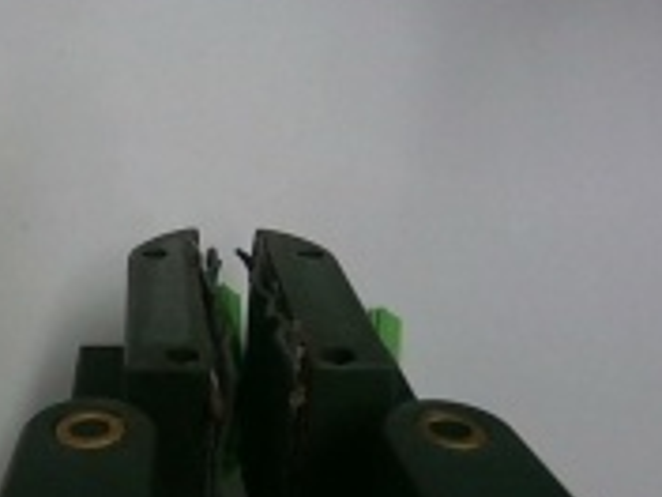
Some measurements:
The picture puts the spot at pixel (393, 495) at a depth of 7.0 centimetres.
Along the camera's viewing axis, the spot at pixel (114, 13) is 13.7 centimetres out.
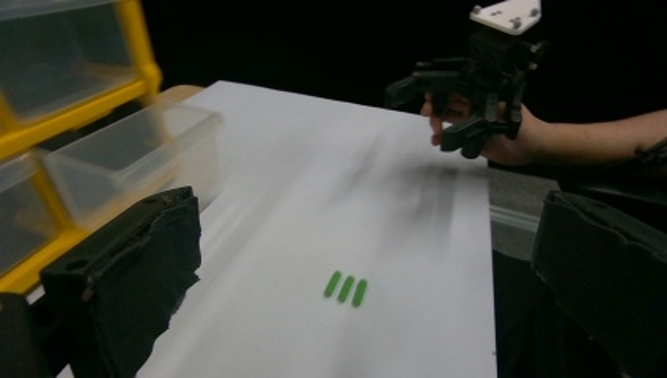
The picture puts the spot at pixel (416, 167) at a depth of 45.7 centimetres.
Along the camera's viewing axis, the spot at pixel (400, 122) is 56.6 centimetres out.
